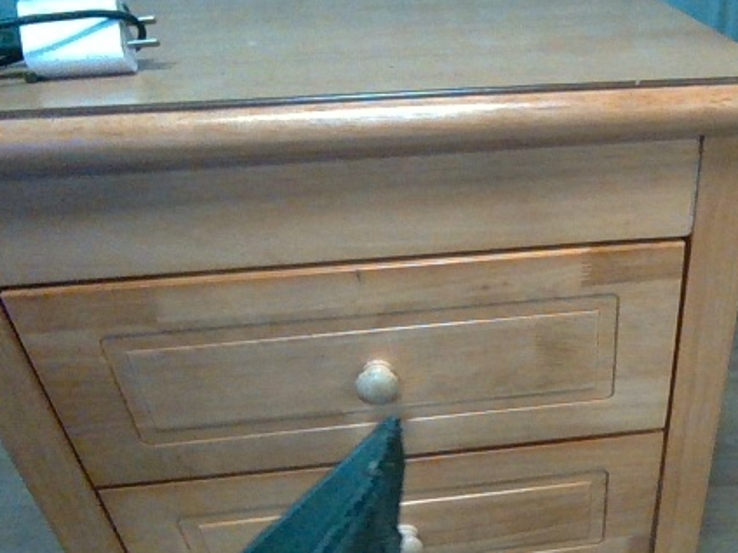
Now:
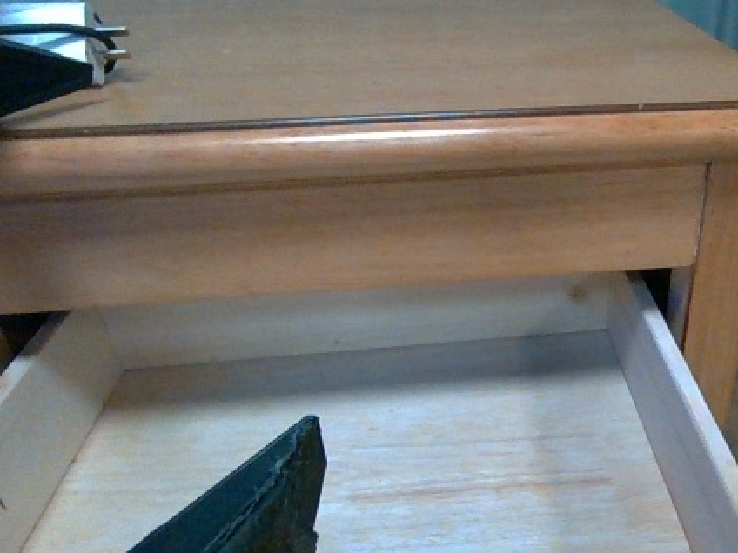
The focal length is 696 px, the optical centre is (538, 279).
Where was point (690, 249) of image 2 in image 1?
[685, 220]
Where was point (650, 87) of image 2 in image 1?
[646, 68]
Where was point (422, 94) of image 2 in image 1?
[435, 76]
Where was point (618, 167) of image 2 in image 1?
[618, 141]
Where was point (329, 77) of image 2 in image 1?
[349, 62]
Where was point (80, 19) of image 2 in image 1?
[113, 7]
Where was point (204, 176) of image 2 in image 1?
[237, 149]
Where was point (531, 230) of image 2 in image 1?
[537, 201]
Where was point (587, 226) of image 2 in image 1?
[589, 197]
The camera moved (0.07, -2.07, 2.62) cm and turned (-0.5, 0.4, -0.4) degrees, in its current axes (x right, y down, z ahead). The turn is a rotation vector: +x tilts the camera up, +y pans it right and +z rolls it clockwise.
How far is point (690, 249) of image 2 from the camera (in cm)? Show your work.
In image 1: (685, 220)
Lens distortion: small
Without the rotation = (685, 220) rotated by (0.5, -0.4, 0.4) degrees = (680, 215)
Disparity in y = 215 - 249 = -34 px
Pixels from centre = 215 - 279 = -64 px
Depth = (focal length * move down - pixels from centre * move ahead) / disparity = (696 * (-2.07) - (-64) * 2.62) / (-34) = (-1440.72 - (-167.68)) / (-34) = -1273.04 / (-34) = 37.4 cm
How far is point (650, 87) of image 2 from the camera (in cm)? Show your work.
In image 1: (646, 68)
Lens distortion: small
Without the rotation = (646, 68) rotated by (0.5, -0.4, 0.4) degrees = (643, 62)
Disparity in y = 62 - 87 = -25 px
Pixels from centre = 62 - 279 = -217 px
Depth = (focal length * move down - pixels from centre * move ahead) / disparity = (696 * (-2.07) - (-217) * 2.62) / (-25) = (-1440.72 - (-568.54)) / (-25) = -872.18 / (-25) = 34.9 cm
